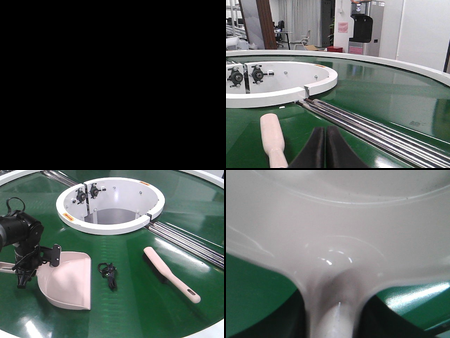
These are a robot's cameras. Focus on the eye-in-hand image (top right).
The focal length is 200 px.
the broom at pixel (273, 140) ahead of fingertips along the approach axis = 19.8 centimeters
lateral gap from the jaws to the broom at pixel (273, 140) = 8.7 centimeters left
